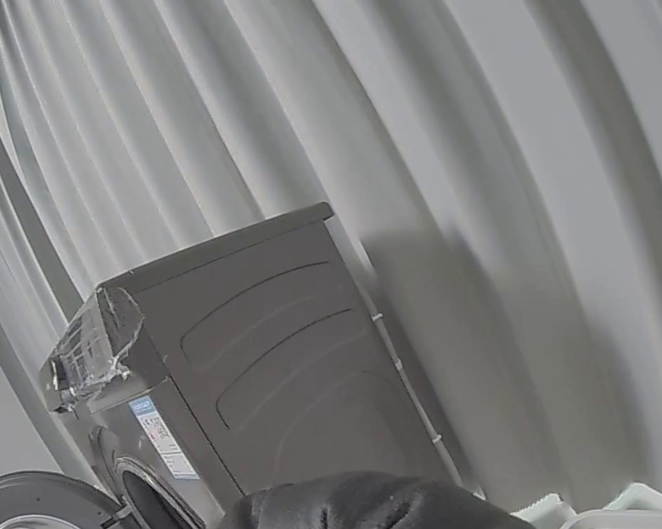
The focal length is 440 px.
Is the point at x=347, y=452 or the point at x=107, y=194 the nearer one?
the point at x=347, y=452

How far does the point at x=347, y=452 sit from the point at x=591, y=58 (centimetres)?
71 centimetres

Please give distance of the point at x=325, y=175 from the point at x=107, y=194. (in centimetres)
97 centimetres

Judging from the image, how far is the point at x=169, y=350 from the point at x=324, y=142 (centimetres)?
56 centimetres

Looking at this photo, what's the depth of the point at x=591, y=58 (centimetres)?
59 centimetres

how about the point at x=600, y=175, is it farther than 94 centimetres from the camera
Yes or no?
no

